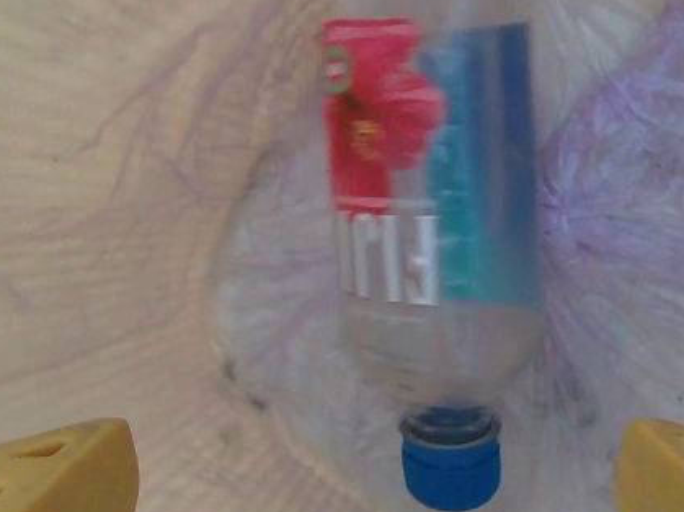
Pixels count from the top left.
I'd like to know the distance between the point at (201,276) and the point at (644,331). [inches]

6.4

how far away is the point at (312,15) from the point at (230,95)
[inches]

1.7

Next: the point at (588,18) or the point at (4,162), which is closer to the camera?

point at (588,18)

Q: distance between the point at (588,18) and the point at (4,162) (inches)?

9.3

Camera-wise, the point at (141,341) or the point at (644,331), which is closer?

point at (644,331)

